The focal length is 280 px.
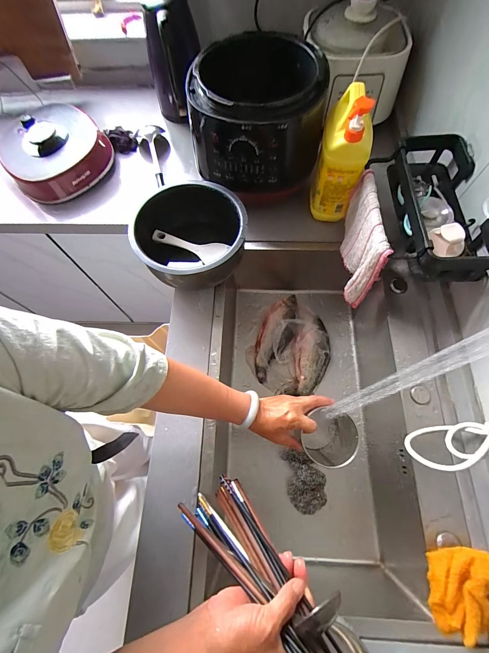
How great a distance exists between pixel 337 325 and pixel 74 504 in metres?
0.69

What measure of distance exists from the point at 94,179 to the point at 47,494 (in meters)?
0.79

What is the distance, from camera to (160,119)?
0.94 m

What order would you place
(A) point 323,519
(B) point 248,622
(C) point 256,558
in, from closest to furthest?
(B) point 248,622
(C) point 256,558
(A) point 323,519

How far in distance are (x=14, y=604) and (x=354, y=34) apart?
3.622 feet

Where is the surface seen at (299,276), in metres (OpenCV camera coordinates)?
(0.165, -0.150, 0.845)

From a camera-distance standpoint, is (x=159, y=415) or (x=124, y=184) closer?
(x=159, y=415)

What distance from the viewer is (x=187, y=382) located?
0.41 meters

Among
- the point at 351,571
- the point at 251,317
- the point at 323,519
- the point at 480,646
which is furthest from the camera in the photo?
the point at 251,317

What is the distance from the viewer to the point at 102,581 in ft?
1.62

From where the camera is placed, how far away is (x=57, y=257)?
3.164ft

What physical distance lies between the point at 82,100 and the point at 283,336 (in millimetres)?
982

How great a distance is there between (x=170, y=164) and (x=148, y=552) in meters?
1.03

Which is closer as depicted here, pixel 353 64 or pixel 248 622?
pixel 248 622

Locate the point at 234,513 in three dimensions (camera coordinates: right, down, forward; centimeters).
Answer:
(-1.5, 27.5, 42.0)

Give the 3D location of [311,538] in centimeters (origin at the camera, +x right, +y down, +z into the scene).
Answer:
(14.8, 47.0, 63.0)

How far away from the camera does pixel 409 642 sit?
0.42 m

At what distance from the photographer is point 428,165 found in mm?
608

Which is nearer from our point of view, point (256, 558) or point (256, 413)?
point (256, 558)

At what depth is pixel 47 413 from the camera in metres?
0.27

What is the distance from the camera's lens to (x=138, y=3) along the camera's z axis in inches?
31.52

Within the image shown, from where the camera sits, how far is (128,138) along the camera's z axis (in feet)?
2.73

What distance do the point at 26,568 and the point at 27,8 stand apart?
1327 mm
